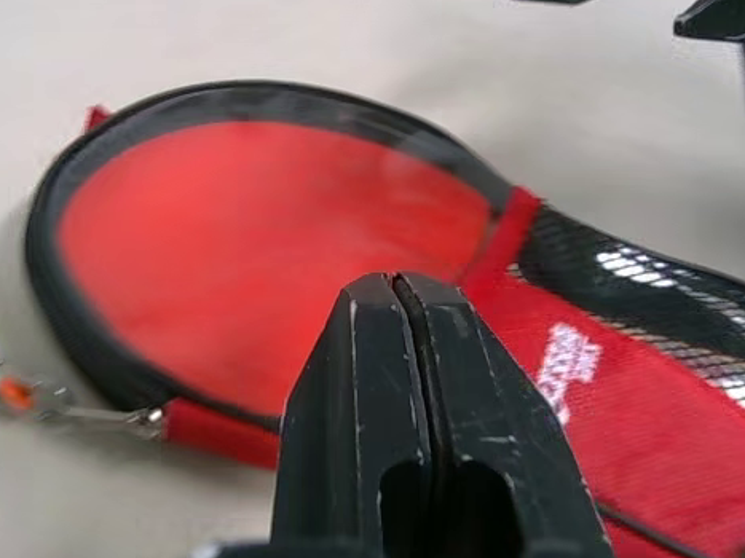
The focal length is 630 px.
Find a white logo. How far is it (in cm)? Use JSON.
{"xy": [571, 356], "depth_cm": 18.0}
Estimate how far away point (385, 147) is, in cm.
27.6
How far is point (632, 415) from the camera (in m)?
0.169
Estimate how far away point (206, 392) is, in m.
0.157
